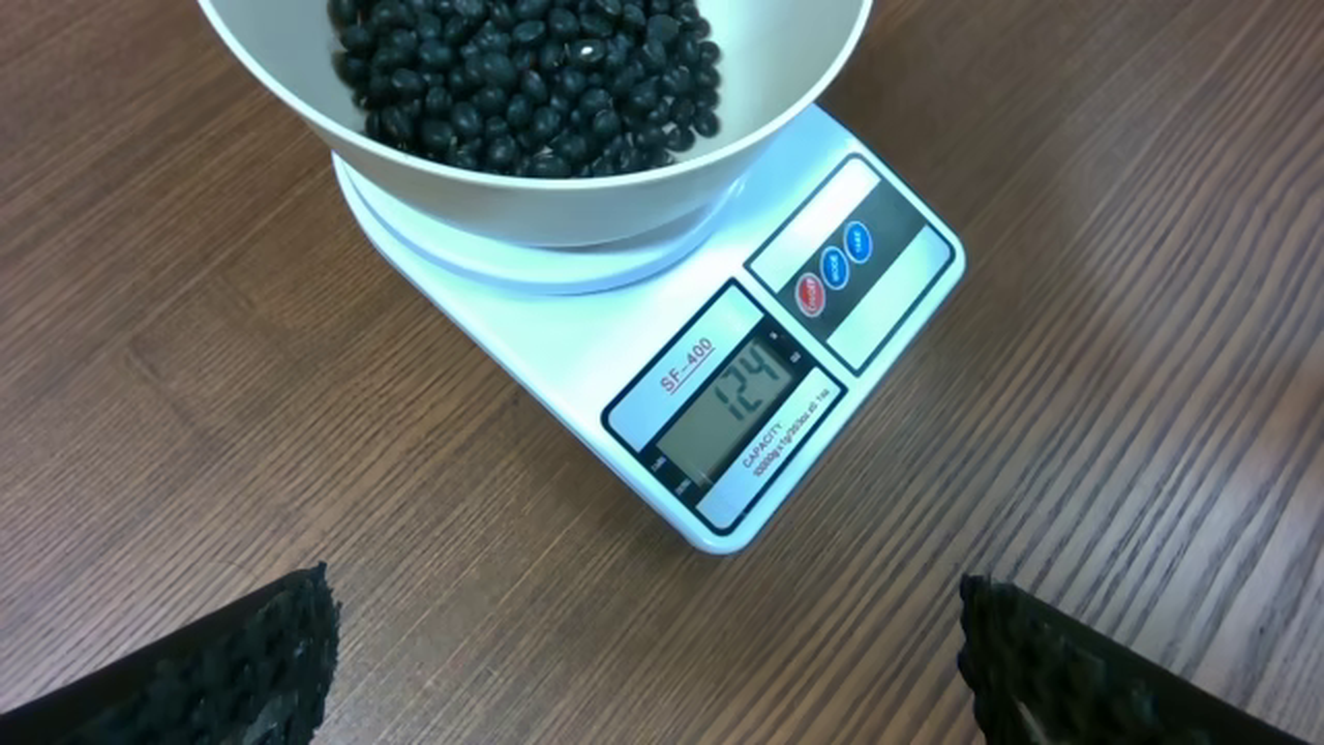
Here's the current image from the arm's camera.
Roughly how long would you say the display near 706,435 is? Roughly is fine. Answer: 5 centimeters
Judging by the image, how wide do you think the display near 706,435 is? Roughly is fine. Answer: 2 centimeters
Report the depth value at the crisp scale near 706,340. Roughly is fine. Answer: 22 centimeters
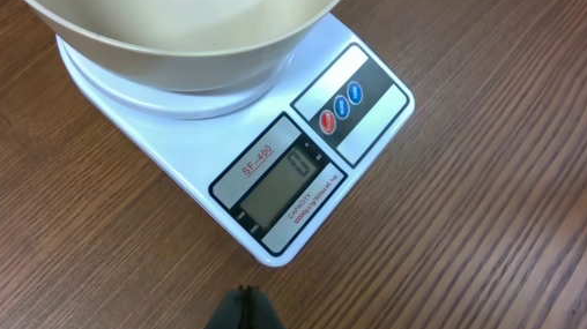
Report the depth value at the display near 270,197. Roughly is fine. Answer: 22 centimeters
